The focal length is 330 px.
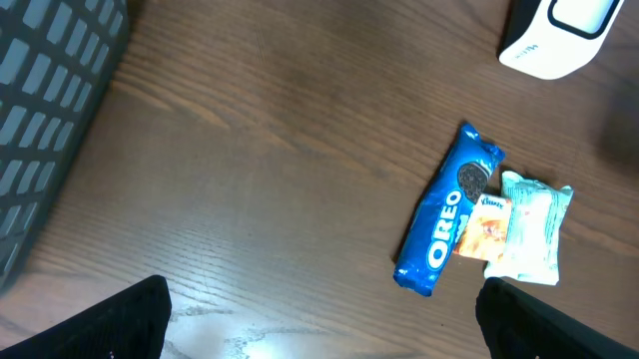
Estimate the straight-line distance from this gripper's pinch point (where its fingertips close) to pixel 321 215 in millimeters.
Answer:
265

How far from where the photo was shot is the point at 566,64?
1.210ft

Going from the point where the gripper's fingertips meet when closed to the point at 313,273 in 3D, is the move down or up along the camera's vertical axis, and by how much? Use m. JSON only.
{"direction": "down", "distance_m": 0.069}

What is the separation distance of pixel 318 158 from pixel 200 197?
132 millimetres

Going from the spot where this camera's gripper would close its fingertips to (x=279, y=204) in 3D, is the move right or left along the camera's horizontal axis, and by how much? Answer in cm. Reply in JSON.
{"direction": "left", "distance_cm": 4.6}

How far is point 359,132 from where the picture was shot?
0.37 meters

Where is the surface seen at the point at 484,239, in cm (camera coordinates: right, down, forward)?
(18.1, 6.6, 36.0)

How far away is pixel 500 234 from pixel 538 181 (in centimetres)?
8.8

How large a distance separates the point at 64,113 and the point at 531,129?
1.619 feet

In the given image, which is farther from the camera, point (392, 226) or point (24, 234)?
point (392, 226)

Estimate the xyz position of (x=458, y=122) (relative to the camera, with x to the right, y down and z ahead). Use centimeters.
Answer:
(16.4, -7.0, 39.0)

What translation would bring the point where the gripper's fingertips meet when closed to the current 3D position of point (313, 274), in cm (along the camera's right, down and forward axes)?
(-0.9, 7.0, 26.1)

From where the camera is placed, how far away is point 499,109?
399 millimetres

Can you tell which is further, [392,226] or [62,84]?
[392,226]

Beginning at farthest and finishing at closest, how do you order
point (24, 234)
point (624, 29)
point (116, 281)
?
point (624, 29) > point (116, 281) > point (24, 234)

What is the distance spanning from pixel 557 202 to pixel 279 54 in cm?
35.4

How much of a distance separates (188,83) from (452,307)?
0.39 m

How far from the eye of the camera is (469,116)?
15.44 inches

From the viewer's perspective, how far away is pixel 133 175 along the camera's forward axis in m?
0.33

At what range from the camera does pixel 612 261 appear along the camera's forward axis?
1.383 ft

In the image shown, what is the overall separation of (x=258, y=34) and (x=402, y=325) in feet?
1.20

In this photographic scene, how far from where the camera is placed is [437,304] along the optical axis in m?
0.38

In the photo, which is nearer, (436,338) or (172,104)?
(172,104)

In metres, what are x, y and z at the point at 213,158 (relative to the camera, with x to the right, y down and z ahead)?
(-0.115, -0.024, 0.342)

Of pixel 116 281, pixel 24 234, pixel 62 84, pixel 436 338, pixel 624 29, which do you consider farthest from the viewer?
pixel 624 29

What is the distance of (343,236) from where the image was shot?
36.3cm

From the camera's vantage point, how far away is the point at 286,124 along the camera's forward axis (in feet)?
1.17
